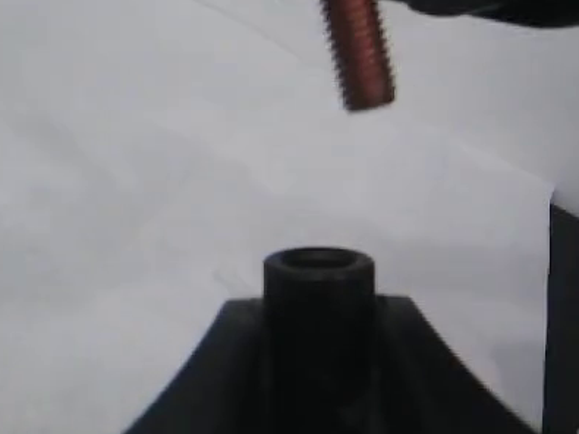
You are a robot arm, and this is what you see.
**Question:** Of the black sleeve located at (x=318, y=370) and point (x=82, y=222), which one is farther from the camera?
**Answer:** point (x=82, y=222)

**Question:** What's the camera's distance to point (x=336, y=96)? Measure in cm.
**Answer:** 65.9

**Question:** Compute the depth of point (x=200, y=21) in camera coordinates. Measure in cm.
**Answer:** 67.9

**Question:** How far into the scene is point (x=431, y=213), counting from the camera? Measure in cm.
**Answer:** 55.8

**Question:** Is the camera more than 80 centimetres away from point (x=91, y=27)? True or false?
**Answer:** false

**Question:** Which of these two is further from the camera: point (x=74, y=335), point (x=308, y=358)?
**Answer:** point (x=74, y=335)

